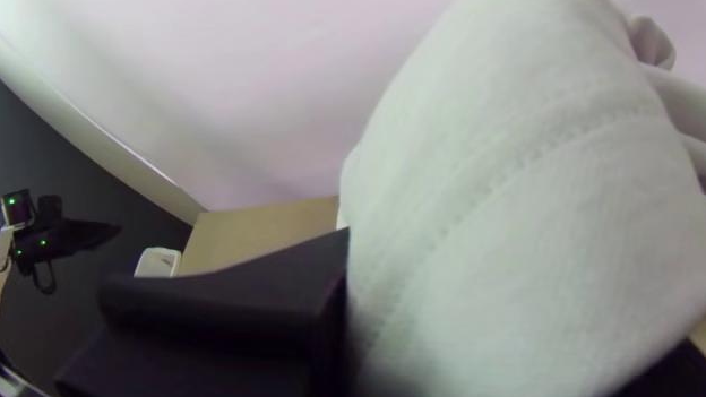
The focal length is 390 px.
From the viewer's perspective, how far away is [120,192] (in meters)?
1.713

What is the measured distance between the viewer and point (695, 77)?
1.195ft

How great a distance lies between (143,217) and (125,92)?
1.095 metres

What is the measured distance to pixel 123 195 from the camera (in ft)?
5.674

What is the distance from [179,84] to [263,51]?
0.279 meters

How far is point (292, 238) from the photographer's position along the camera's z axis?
712 millimetres

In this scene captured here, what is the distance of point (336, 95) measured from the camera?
64.4cm

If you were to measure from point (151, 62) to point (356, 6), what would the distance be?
51.3cm

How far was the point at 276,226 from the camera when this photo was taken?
0.765 metres

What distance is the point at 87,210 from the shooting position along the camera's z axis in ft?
5.086

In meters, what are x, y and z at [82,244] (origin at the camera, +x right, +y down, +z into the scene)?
(-0.470, 0.103, 0.553)

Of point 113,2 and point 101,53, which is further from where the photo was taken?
point 101,53

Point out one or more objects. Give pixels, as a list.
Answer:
- white t-shirt [532,187]

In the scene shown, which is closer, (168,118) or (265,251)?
(265,251)

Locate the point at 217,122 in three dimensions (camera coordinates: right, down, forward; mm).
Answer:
(-314, -164, 846)

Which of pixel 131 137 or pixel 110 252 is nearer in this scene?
pixel 131 137

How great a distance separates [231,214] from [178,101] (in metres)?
0.300

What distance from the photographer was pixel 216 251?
891 millimetres
